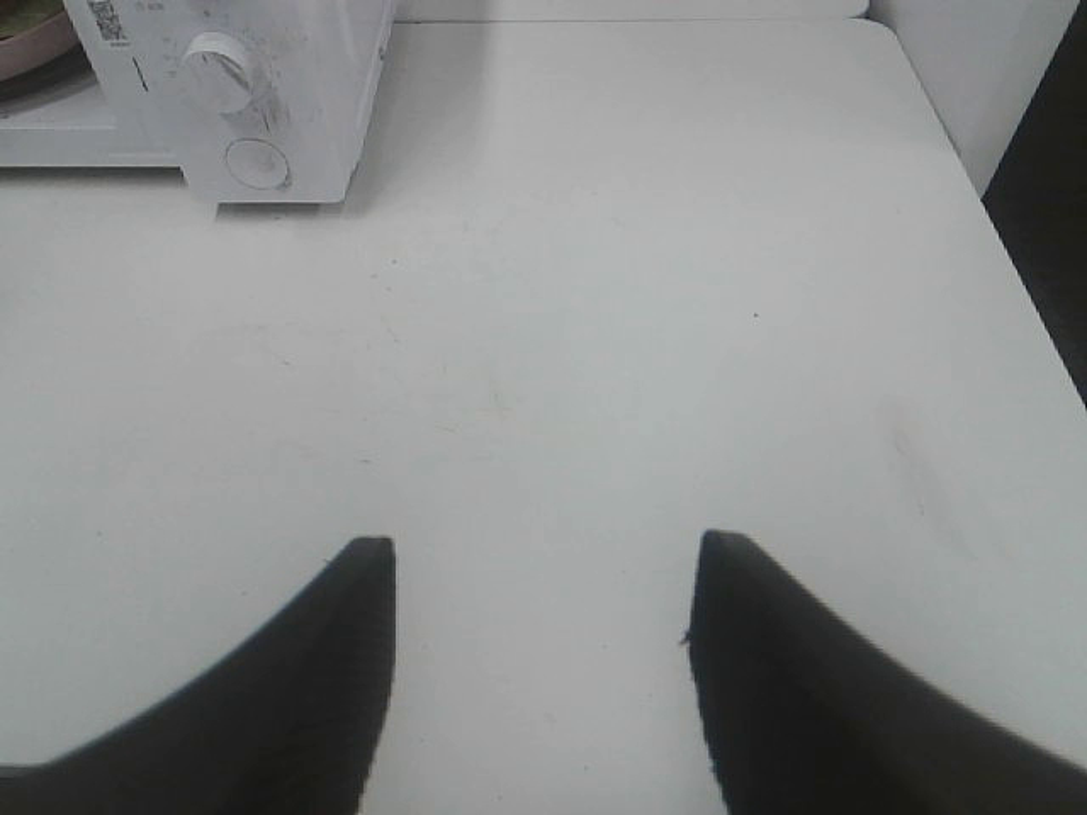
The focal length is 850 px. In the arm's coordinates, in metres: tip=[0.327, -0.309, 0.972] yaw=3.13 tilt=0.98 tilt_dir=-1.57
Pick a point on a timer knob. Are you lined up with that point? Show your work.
Timer knob: pixel (223, 70)
Going straight down, the gripper lands: below the picture
Offset right in the picture ≈ -0.157 m
Offset up in the picture ≈ 0.334 m
Picture right, in the arm's axes = (cos(yaw), sin(yaw)) = (cos(3.13), sin(3.13)) = (-1.000, 0.012)
Picture up, in the arm's axes = (-sin(yaw), cos(yaw)) = (-0.012, -1.000)
Move = offset right · picture right + offset up · picture up = -0.157 · (-1.000, 0.012) + 0.334 · (-0.012, -1.000) = (0.153, -0.336) m
Target = tip + move = (0.327, -0.309) + (0.153, -0.336) = (0.480, -0.645) m
Distance to move = √(0.153² + (-0.336)²) = 0.369 m
Lined up (within 0.02 m)? 0.369 ≥ 0.02, so no
